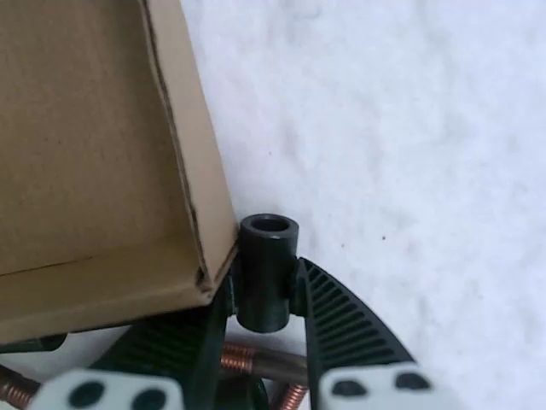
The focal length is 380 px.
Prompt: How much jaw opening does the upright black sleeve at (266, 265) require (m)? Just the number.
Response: 0.019

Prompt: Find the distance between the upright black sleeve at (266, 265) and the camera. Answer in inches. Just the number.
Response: 4.4

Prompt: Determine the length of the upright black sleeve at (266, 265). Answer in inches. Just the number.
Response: 1.5

